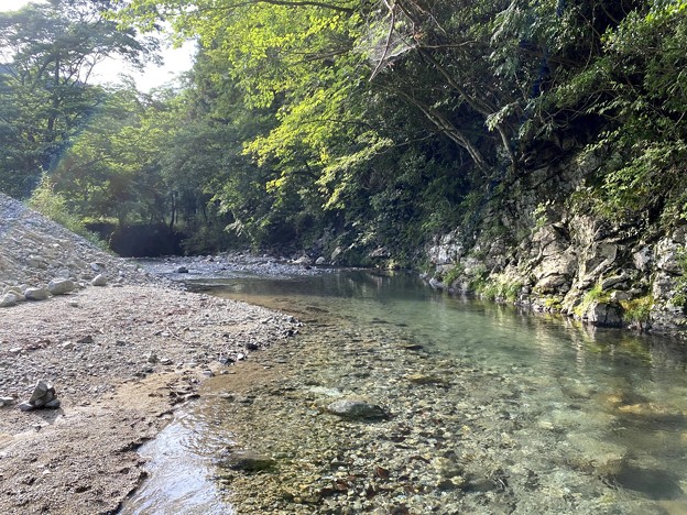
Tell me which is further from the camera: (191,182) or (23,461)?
(191,182)

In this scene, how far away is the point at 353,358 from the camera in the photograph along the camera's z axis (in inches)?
281

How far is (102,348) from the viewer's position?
6535 mm

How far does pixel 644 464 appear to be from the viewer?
149 inches

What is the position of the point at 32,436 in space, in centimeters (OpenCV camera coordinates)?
(-270, 155, 389)

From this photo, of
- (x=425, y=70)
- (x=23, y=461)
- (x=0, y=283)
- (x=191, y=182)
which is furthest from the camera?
(x=191, y=182)

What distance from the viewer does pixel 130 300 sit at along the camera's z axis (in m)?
9.87

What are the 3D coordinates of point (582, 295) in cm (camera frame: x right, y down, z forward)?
(541, 86, 1014)

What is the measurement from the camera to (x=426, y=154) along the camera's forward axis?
838 inches

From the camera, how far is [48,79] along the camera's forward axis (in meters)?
29.4

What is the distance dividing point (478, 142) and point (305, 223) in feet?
51.0

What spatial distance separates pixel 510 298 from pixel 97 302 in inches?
404

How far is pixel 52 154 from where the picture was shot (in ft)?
88.9

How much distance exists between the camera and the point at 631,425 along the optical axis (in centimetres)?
454

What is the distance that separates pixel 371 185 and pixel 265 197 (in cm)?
854

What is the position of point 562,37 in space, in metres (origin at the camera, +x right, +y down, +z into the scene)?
(4.93, -4.95, 10.12)

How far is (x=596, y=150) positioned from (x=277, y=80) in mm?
9976

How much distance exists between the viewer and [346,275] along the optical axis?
69.1 ft

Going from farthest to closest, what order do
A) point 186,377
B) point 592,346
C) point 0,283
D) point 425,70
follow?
point 425,70, point 0,283, point 592,346, point 186,377

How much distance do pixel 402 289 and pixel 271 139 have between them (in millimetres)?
8766

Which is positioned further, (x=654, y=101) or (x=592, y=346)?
(x=654, y=101)

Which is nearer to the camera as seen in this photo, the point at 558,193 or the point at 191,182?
the point at 558,193

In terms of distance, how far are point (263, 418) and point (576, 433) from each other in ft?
10.3
